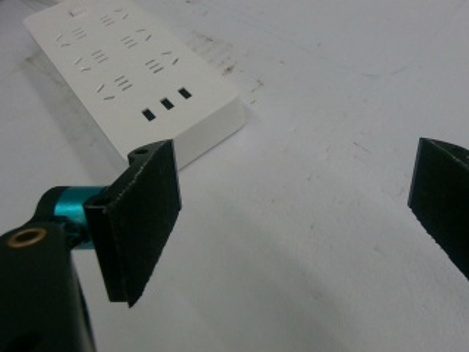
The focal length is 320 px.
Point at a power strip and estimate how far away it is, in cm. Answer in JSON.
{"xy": [154, 96], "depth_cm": 21.5}
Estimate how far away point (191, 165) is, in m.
0.219
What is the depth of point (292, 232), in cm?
18.8
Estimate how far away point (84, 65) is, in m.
0.239
